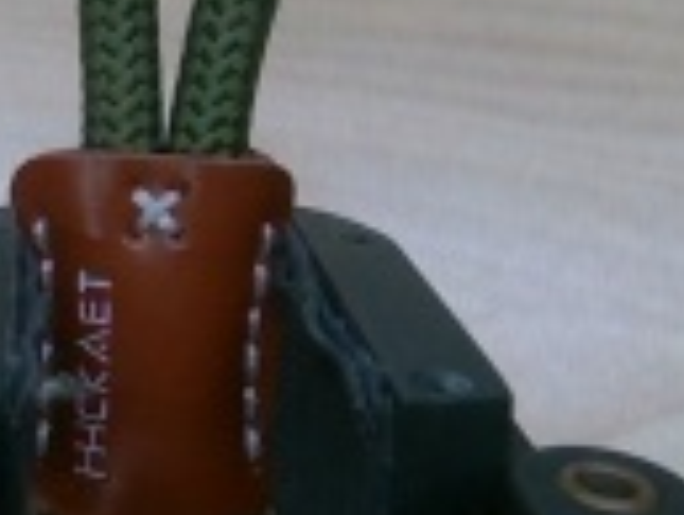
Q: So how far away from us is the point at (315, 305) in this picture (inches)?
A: roughly 3.6 inches
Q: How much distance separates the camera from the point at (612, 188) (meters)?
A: roughly 0.202 meters
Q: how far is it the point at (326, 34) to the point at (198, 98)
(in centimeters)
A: roughly 10.9 centimeters
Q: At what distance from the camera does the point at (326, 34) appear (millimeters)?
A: roughly 203 millimeters
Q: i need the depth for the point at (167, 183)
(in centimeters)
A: roughly 9.4 centimeters
